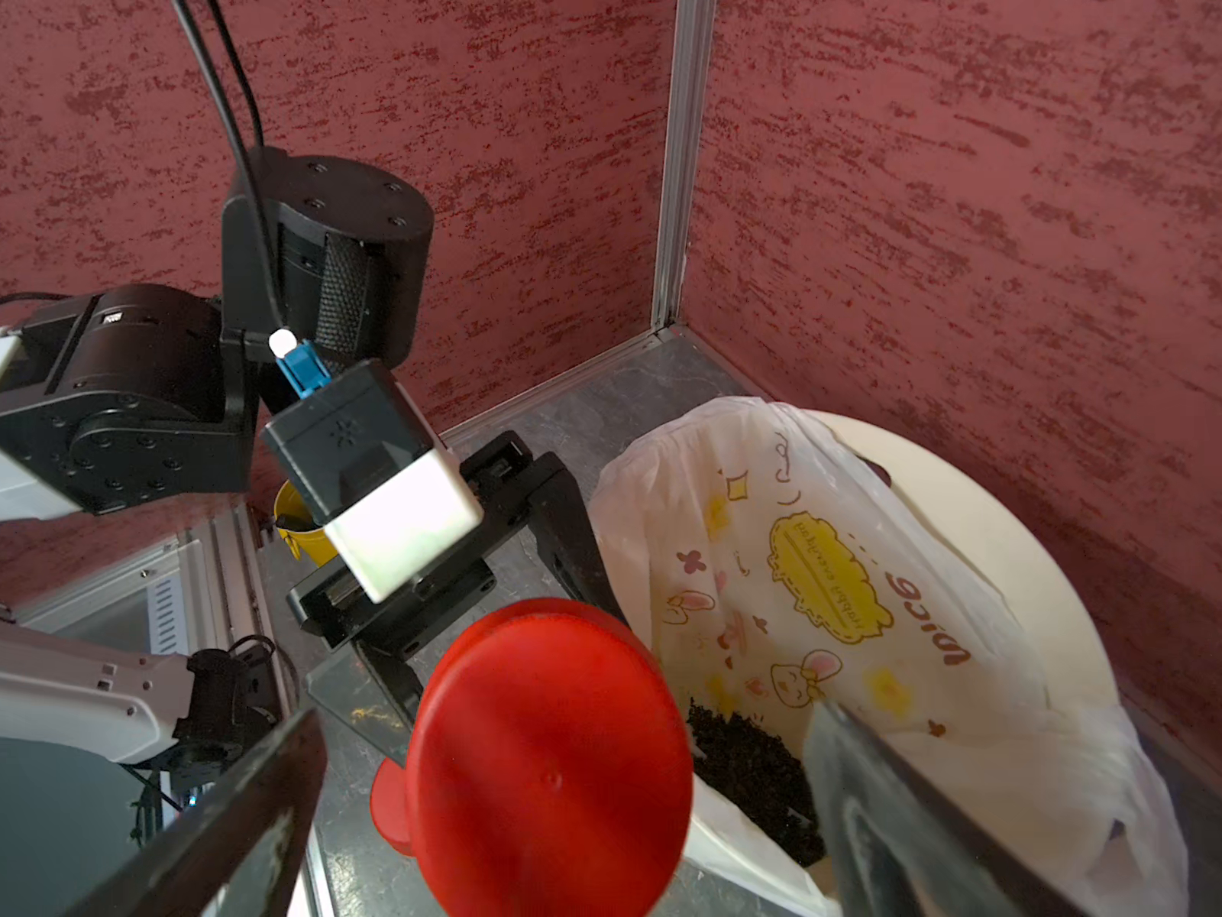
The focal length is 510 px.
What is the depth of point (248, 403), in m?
0.206
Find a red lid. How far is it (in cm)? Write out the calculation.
Position in the image: (551, 750)
Opposite edges: (408, 758), (690, 758)
Apparent span = 690 − 408 = 282 px
True span ≈ 6.2 cm
Distance from the camera = focal length × true span ÷ apparent span = 510 × 6.2 ÷ 282 = 11.2 cm
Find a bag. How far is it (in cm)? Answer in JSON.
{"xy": [790, 594], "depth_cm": 40.3}
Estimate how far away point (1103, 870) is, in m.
0.223
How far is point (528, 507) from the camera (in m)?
0.196
